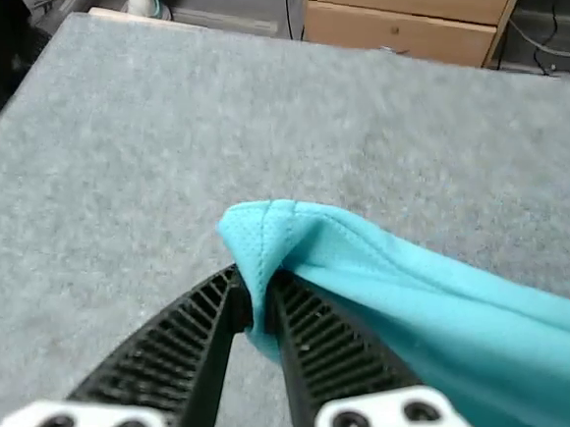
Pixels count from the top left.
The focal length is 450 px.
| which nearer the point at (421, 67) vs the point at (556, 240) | The point at (556, 240). |
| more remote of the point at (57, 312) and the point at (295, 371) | The point at (57, 312). |
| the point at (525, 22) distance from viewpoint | 53 in. |
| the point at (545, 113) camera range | 17 in. |
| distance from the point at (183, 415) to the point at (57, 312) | 15 in. |
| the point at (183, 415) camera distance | 3 in. |
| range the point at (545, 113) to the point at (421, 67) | 5 in. |
